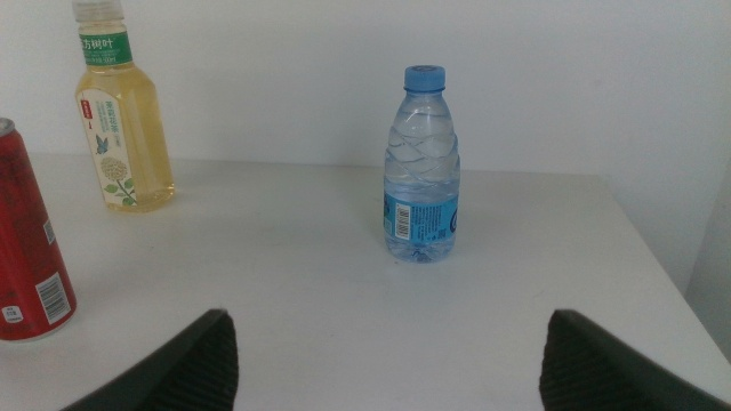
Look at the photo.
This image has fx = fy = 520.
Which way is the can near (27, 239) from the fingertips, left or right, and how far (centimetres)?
left 23

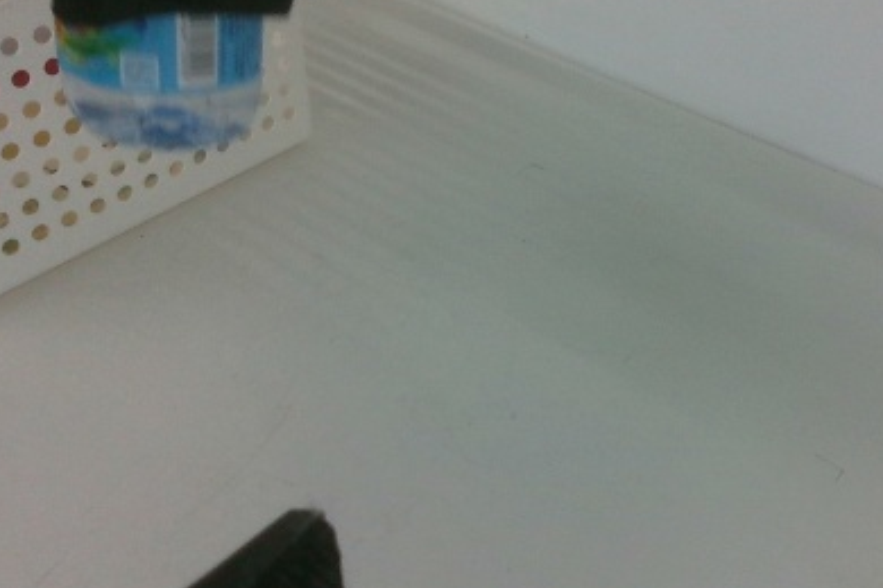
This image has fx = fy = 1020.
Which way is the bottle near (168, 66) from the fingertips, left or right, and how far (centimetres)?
left 14

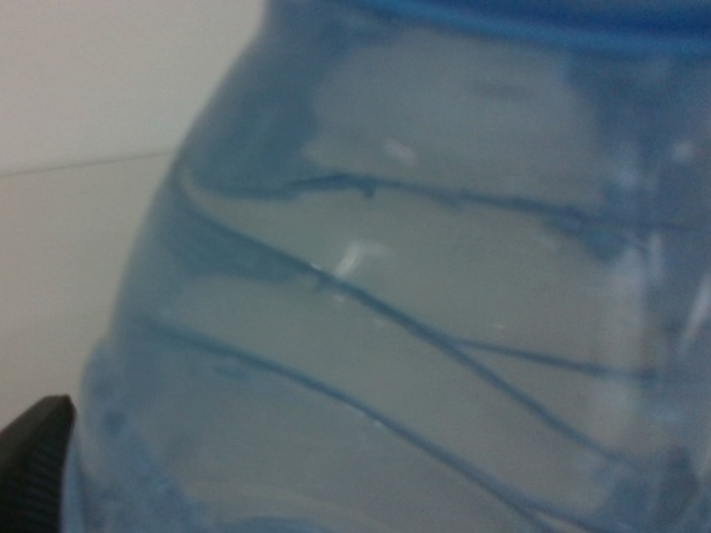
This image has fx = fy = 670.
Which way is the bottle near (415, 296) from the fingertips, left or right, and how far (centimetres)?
right 5

